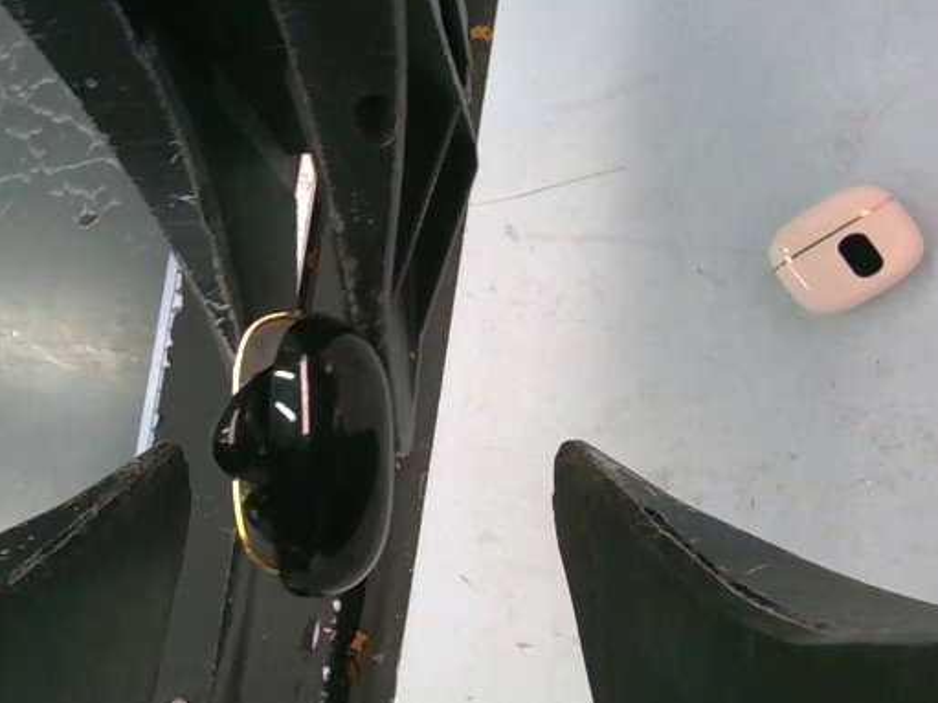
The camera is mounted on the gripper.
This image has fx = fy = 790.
the black earbud located at 303,432 width, estimated ... 3.2 centimetres
direct distance the metal sheet located at 740,68–the black earbud located at 303,432 ... 32.6 centimetres
the black earbud located at 303,432 span ... 5.1 centimetres
nearer of the black earbud located at 303,432 and the metal sheet located at 740,68 ... the black earbud
